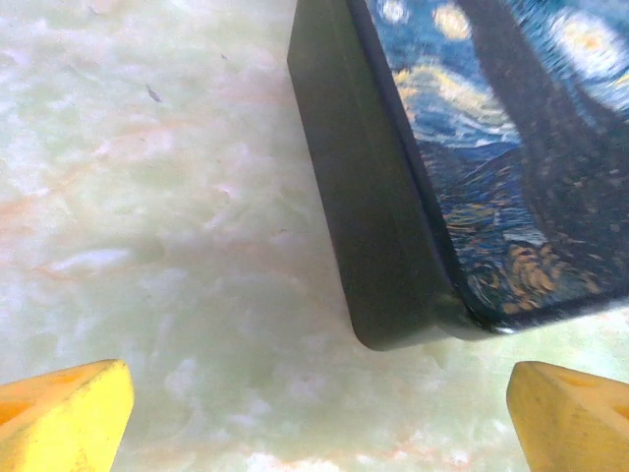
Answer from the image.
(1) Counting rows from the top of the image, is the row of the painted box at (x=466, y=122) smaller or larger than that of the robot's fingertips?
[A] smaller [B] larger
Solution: A
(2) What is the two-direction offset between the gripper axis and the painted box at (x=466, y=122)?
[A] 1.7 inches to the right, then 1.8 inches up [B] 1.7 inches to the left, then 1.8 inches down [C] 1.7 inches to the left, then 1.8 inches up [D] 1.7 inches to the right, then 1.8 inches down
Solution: A
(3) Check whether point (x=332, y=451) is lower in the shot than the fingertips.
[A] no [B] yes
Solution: B
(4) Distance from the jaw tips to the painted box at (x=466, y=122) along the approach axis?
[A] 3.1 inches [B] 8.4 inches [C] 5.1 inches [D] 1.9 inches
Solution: D
